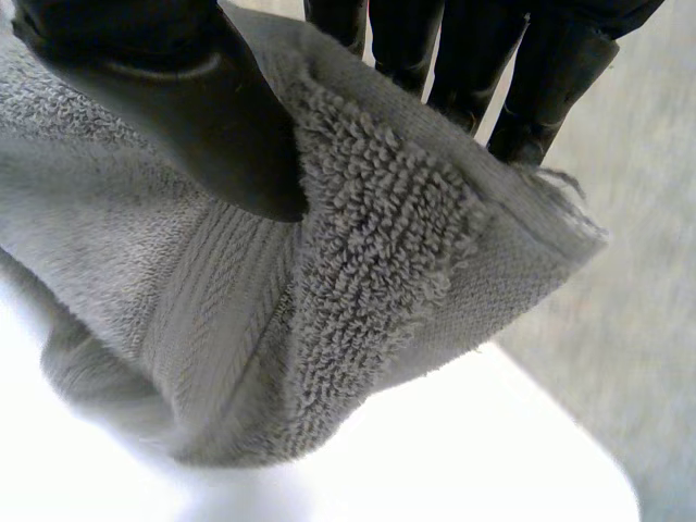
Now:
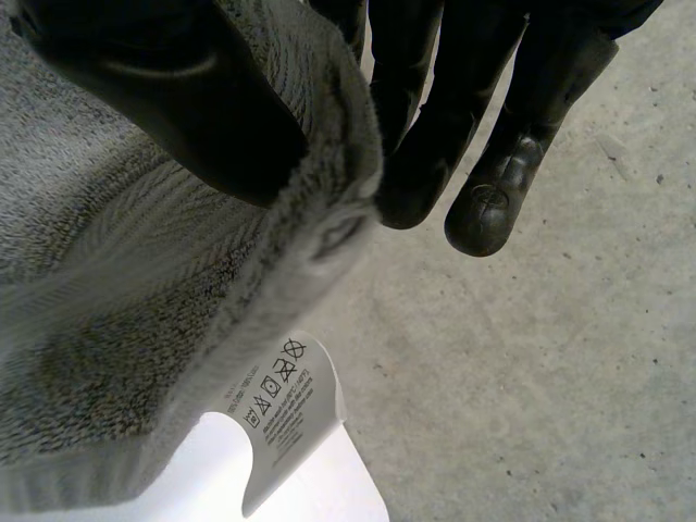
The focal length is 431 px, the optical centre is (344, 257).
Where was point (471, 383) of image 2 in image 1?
[688, 291]
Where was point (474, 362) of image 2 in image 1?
[685, 264]
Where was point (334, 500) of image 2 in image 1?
[558, 465]
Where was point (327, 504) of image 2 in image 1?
[553, 470]
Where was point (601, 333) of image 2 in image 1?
out of view
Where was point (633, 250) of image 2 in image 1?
out of view
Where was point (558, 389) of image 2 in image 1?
out of view
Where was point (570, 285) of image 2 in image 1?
out of view
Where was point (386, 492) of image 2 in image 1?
[610, 445]
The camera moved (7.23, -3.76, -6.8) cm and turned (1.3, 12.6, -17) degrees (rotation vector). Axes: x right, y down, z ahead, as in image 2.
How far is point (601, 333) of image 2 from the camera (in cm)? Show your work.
Same point in image 1: out of view, so can't triangulate
Depth by eye ≈ 60.3 cm
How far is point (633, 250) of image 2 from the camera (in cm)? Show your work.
Same point in image 1: out of view, so can't triangulate
Depth by eye ≈ 58.7 cm
